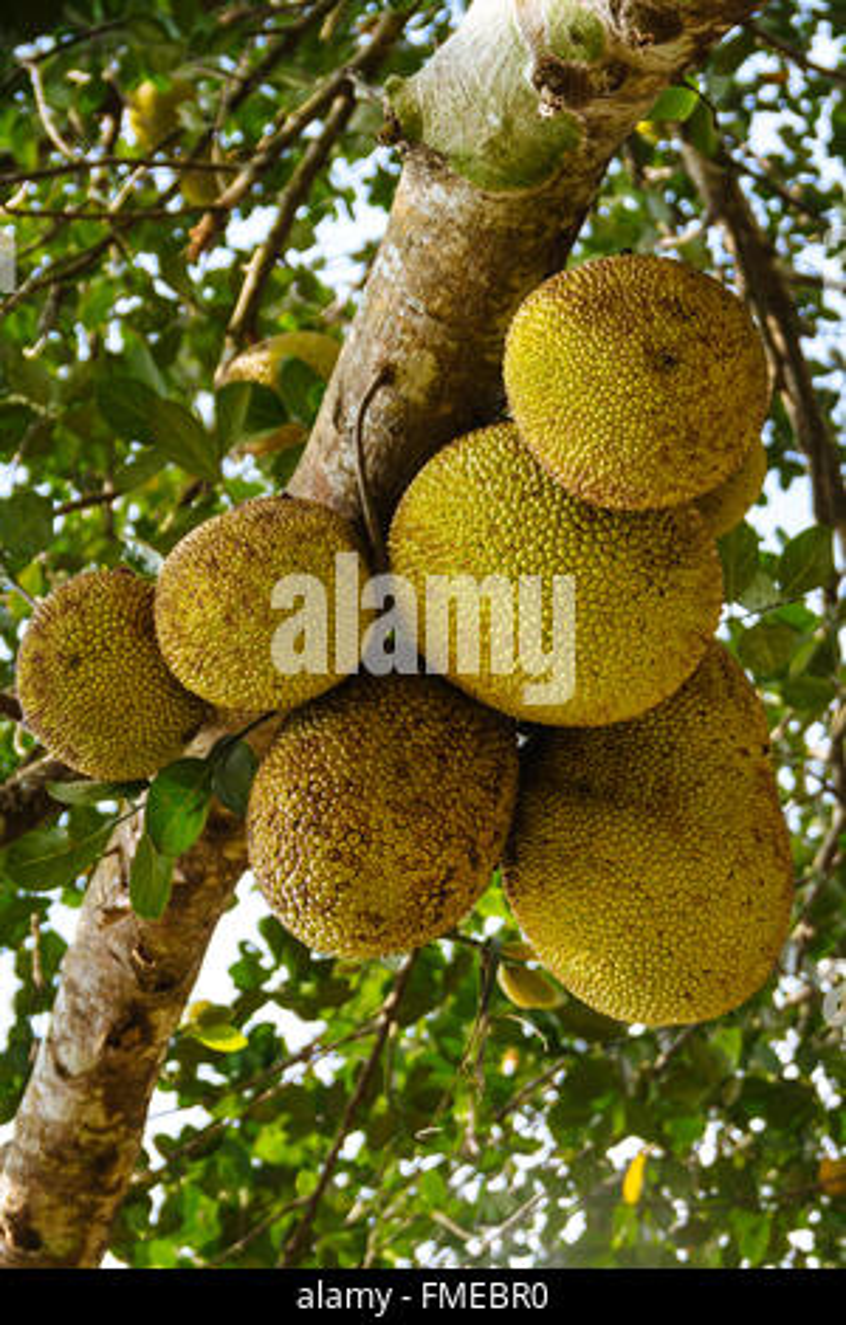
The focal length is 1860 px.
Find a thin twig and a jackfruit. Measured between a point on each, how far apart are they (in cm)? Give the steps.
Thin twig: pixel (348, 1120), depth ≈ 214.7 cm
Jackfruit: pixel (658, 855), depth ≈ 146.6 cm
Offset in the image plane ≈ 46.4 cm
Depth offset = 214.7 − 146.6 = 68.1 cm
Distance = √(offset in the image plane² + depth offset²) = √(46.4² + 68.1²) = 82.4 cm
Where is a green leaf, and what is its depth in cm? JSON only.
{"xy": [156, 424], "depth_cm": 164.6}
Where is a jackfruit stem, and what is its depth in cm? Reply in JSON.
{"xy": [362, 475], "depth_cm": 145.1}
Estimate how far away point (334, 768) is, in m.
1.415
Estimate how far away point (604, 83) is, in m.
1.260
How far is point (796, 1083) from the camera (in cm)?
231.6
